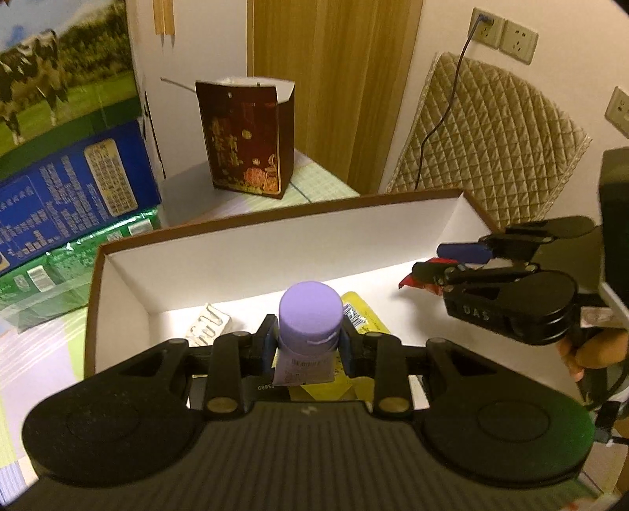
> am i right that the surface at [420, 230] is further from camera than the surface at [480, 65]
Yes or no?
no
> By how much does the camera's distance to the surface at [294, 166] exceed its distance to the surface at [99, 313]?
29.1 centimeters
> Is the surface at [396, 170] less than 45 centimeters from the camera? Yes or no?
no
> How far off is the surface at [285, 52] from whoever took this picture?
41.2 centimeters
